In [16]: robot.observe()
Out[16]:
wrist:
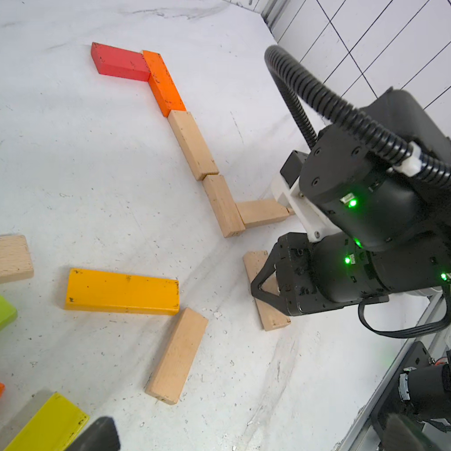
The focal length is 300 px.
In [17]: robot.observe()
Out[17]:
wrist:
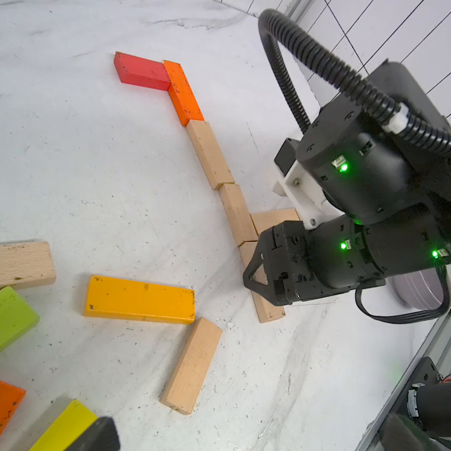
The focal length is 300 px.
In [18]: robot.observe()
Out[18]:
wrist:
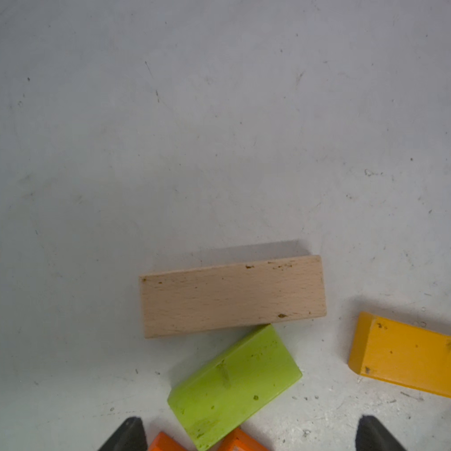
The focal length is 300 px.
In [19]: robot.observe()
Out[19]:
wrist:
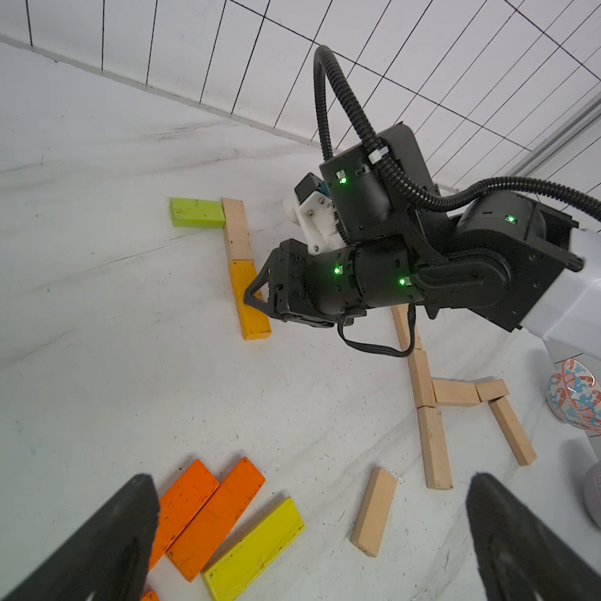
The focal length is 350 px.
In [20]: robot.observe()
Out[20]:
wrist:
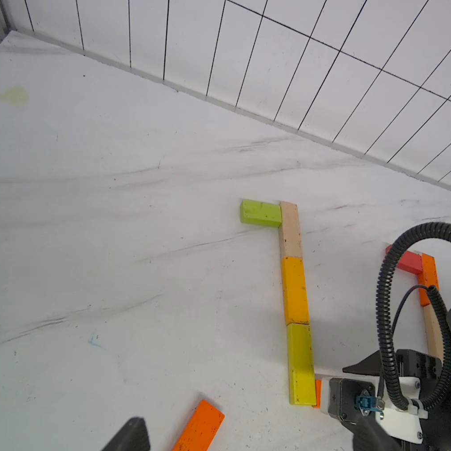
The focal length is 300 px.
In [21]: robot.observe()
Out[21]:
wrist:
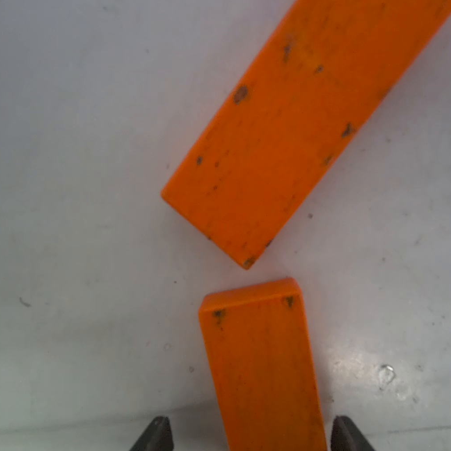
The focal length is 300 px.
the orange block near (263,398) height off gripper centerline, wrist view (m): up: 0.02
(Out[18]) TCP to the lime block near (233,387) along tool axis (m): 0.04
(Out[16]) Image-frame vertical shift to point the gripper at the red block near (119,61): up
